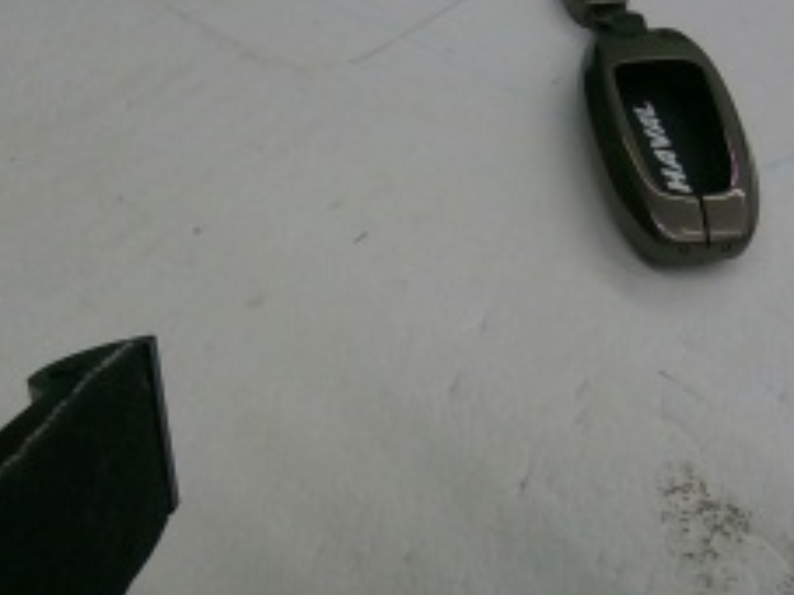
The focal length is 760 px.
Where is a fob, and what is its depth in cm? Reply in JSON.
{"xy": [662, 117], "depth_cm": 20.5}
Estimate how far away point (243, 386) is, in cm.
17.2
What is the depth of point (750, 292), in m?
0.186
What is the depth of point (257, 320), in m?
0.183
